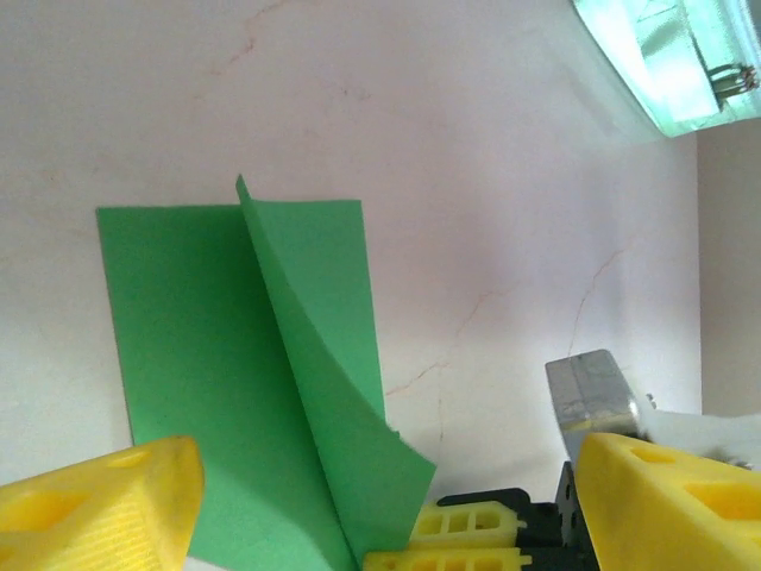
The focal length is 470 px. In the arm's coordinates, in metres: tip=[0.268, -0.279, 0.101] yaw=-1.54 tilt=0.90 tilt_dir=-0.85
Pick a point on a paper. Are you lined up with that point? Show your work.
Paper: at (202, 357)
Going straight down, the gripper lands at: (211, 406)
Error right in the image ≈ -0.003 m
Error up in the image ≈ 0.016 m
Image right, in the arm's axes = (cos(yaw), sin(yaw)) = (cos(-1.54), sin(-1.54)) = (0.031, -1.000)
Image up, in the arm's axes = (-sin(yaw), cos(yaw)) = (1.000, 0.031)
Move = error right * image right + error up * image up = -0.003 * (0.031, -1.000) + 0.016 * (1.000, 0.031) = (0.016, 0.003) m
Target = tip + move = (0.268, -0.279) + (0.016, 0.003) = (0.284, -0.276) m
Distance to move = sqrt(0.016^2 + 0.003^2) = 0.016 m
Lined up (within 0.02 m)? 0.016 < 0.02, so yes
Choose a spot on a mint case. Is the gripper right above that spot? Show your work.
Mint case: at (654, 54)
Going straight down, the gripper lands at: (211, 406)
Error right in the image ≈ 0.331 m
Error up in the image ≈ 0.233 m
Image right, in the arm's axes = (cos(yaw), sin(yaw)) = (cos(-1.54), sin(-1.54)) = (0.031, -1.000)
Image up, in the arm's axes = (-sin(yaw), cos(yaw)) = (1.000, 0.031)
Move = error right * image right + error up * image up = 0.331 * (0.031, -1.000) + 0.233 * (1.000, 0.031) = (0.243, -0.324) m
Target = tip + move = (0.268, -0.279) + (0.243, -0.324) = (0.511, -0.603) m
Distance to move = sqrt(0.243^2 + (-0.324)^2) = 0.405 m
Lined up (within 0.02 m)? 0.405 >= 0.02, so no
